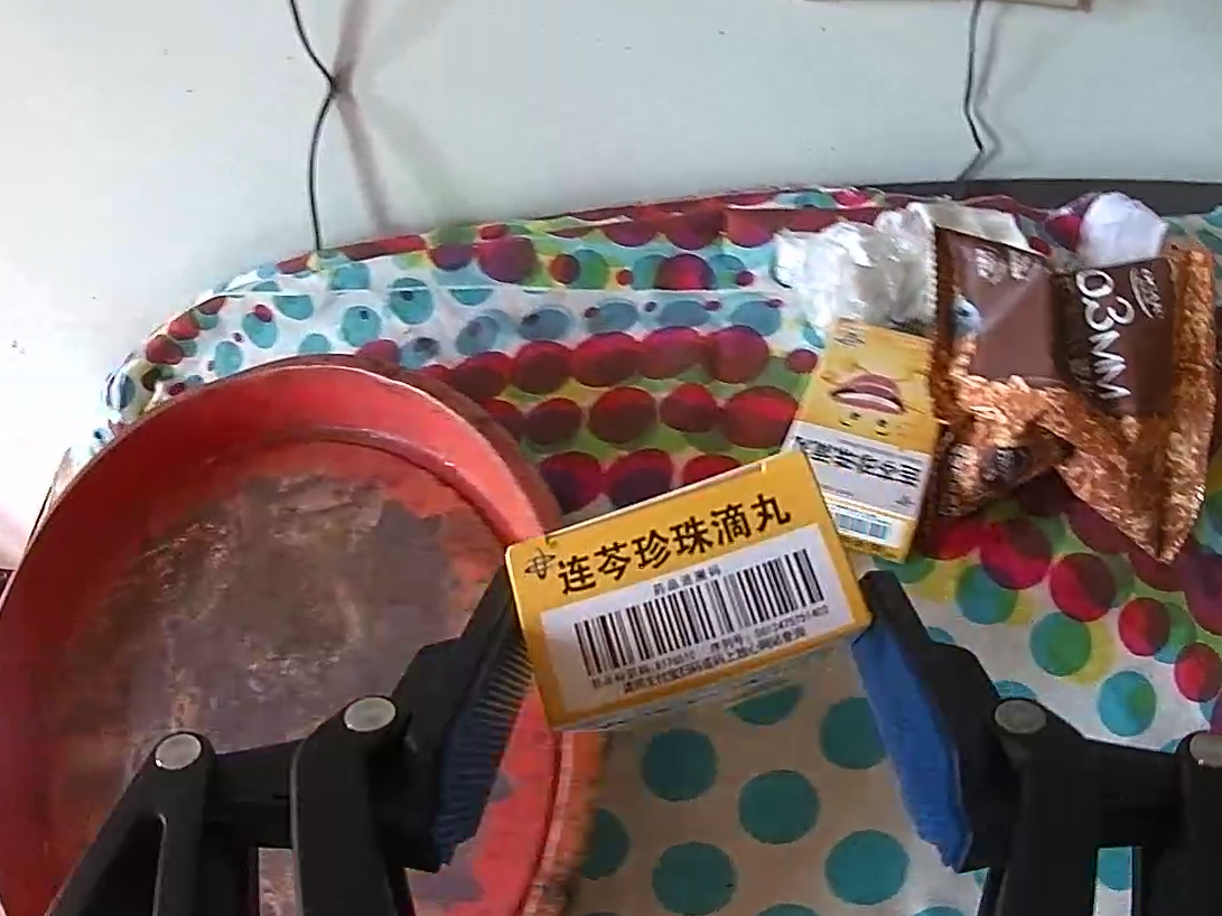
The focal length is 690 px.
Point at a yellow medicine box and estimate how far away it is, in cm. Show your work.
Location: (689, 603)
Opposite edges: (526, 647), (841, 539)
Size in the image = √((841 − 526)² + (647 − 539)²) = 333 px
Actual size ≈ 5.0 cm
Depth = focal length × actual size / size in the image = 690 × 5.0 / 333 = 10.4 cm
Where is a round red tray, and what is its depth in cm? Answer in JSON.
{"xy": [179, 575], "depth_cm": 25.0}
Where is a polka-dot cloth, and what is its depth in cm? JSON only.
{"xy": [762, 854], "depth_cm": 16.9}
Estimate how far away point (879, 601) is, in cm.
9.7
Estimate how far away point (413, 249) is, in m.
0.34
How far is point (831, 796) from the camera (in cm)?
17.9
